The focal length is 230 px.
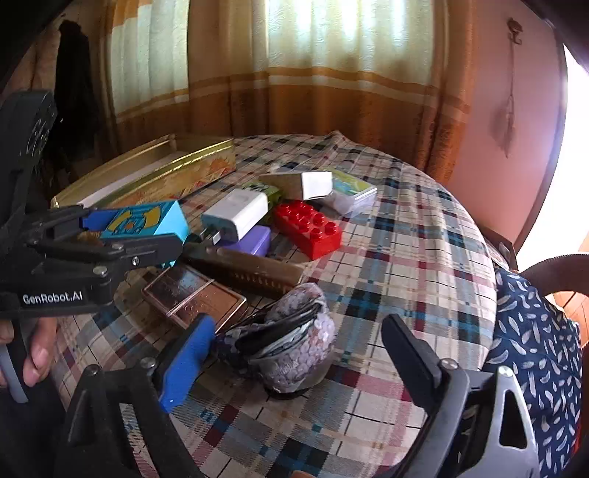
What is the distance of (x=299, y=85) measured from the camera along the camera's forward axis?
23.21 inches

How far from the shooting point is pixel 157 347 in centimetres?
11.7

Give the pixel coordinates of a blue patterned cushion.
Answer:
[530,342]

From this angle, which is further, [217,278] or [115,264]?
[217,278]

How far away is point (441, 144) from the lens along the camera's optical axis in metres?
0.48

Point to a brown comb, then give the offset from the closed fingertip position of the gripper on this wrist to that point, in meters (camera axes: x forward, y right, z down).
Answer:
(247, 268), offset (0.015, -0.034, -0.026)

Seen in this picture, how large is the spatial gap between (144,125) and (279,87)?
0.86 m

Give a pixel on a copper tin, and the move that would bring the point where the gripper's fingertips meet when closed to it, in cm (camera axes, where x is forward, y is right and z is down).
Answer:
(195, 298), offset (0.8, -6.8, -0.7)

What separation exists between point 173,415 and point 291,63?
2.774 feet

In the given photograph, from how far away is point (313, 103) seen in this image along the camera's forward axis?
0.60m

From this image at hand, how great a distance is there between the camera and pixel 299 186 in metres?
0.20

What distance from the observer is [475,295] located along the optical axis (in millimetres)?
139

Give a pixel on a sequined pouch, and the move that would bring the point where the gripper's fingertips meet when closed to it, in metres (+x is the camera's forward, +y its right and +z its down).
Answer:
(291, 349), offset (-0.040, -0.004, 0.004)

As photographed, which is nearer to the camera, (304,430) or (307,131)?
(304,430)

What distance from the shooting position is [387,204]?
25.2cm

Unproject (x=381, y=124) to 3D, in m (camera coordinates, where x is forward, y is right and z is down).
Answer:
(0.587, 0.261, -0.403)

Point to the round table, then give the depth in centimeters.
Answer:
(405, 257), 17.9 centimeters

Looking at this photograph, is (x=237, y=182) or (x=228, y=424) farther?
(x=237, y=182)

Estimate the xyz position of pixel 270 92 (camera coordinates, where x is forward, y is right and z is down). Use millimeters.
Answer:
(609, -88, -535)

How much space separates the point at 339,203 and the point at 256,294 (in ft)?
0.43

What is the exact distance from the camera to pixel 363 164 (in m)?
0.34
